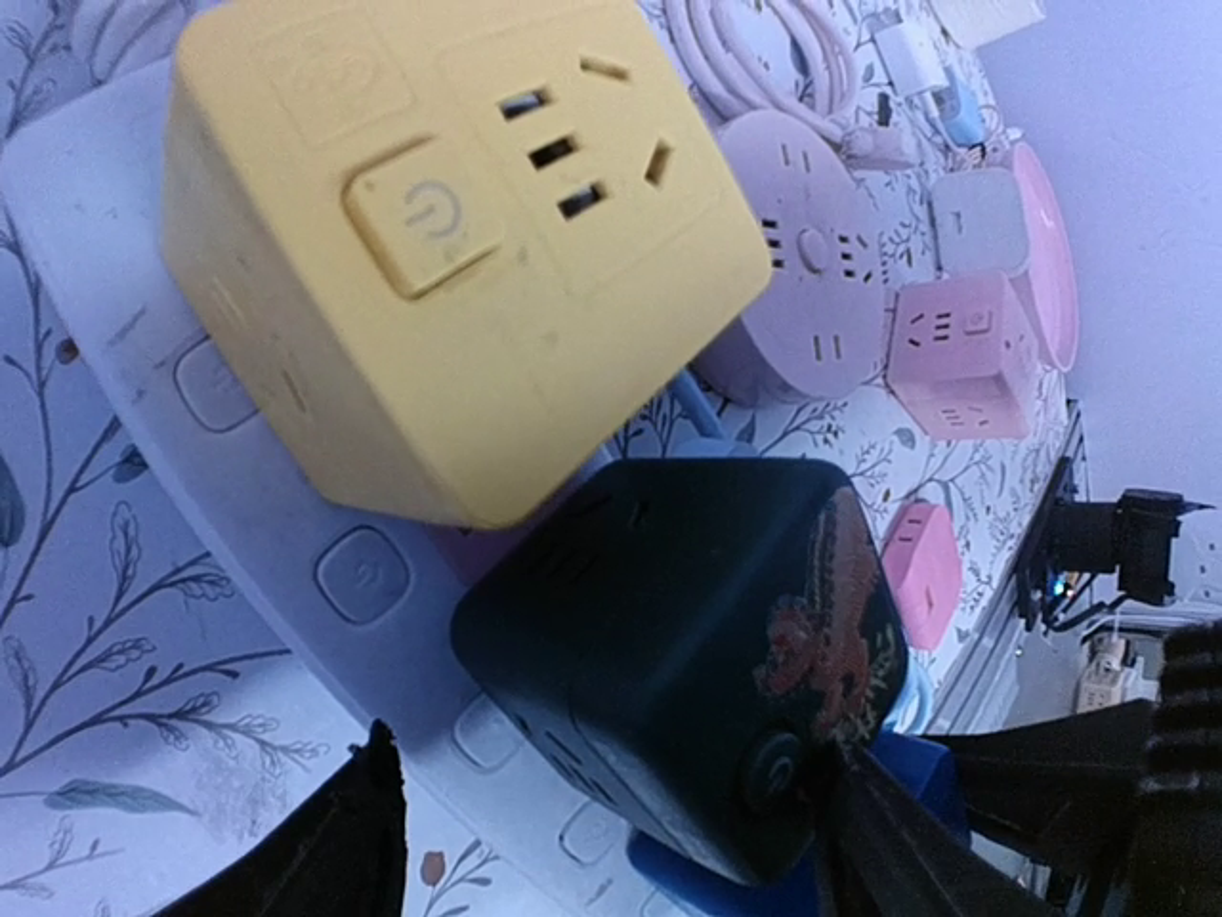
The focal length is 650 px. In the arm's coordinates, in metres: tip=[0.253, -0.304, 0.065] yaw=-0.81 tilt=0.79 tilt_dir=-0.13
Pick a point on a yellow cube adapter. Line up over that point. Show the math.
Yellow cube adapter: pixel (461, 224)
Where the gripper would land: (608, 779)
Gap right in the image ≈ -0.034 m
Gap up in the image ≈ 0.072 m
Image right, in the arm's axes = (cos(yaw), sin(yaw)) = (cos(-0.81), sin(-0.81)) = (0.689, -0.724)
Image up, in the arm's axes = (-sin(yaw), cos(yaw)) = (0.724, 0.689)
Move = gap right × image right + gap up × image up = -0.034 × (0.689, -0.724) + 0.072 × (0.724, 0.689) = (0.029, 0.074) m
New position = tip + move = (0.253, -0.304) + (0.029, 0.074) = (0.282, -0.230) m
Distance to move = √(0.029² + 0.074²) = 0.079 m
Lined up already (within 0.02 m)? 0.079 ≥ 0.02, so no
